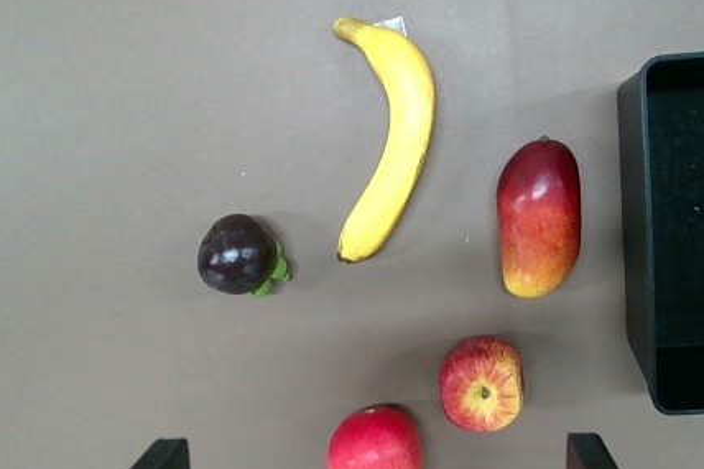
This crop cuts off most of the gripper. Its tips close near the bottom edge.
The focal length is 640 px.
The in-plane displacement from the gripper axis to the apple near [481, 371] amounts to 53 millimeters right and 85 millimeters down.
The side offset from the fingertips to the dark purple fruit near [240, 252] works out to 126 millimeters left.
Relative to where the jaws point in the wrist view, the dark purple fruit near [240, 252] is 3 millimeters up.
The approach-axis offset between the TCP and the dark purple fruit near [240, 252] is 312 millimeters.
